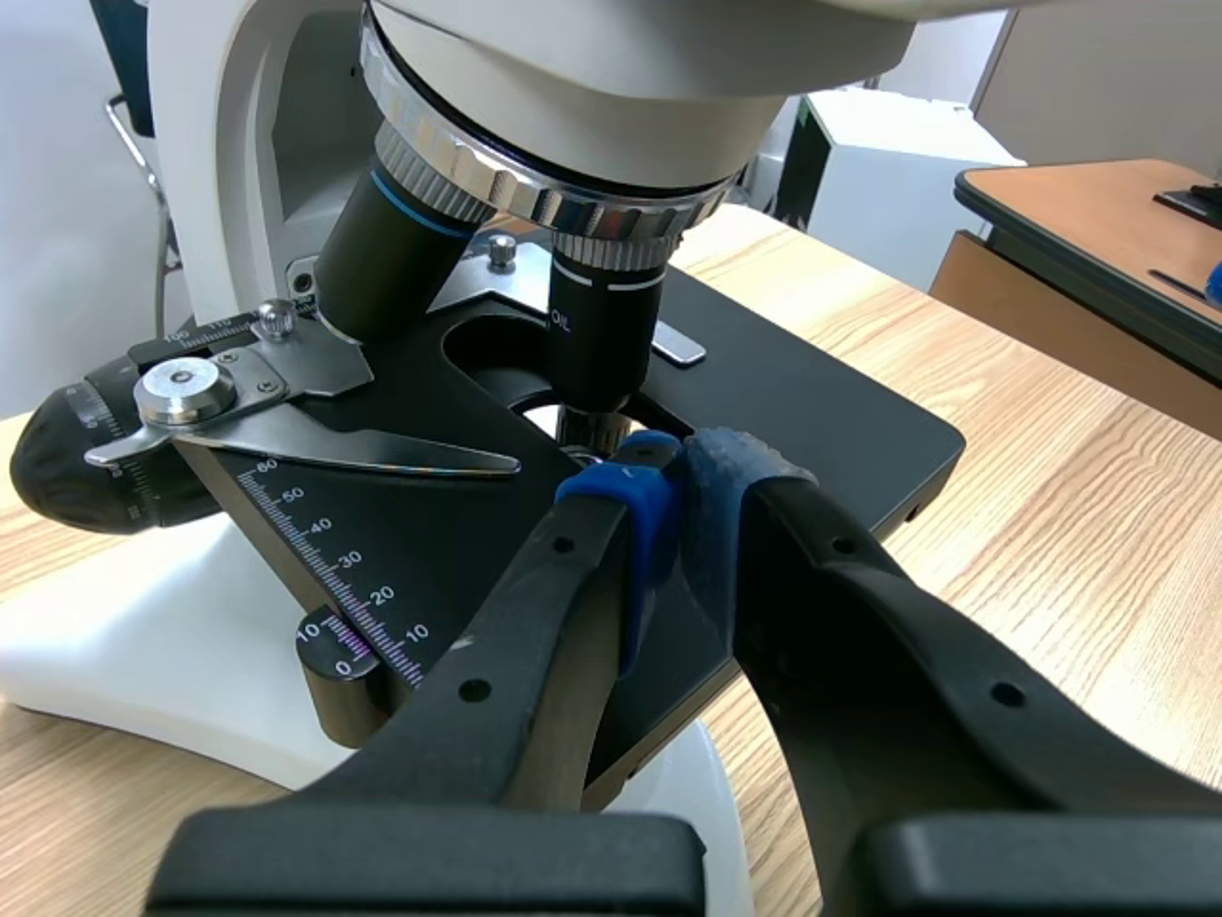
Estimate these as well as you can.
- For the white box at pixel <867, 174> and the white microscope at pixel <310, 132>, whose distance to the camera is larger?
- The white box
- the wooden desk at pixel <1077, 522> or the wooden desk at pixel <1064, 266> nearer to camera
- The wooden desk at pixel <1077, 522>
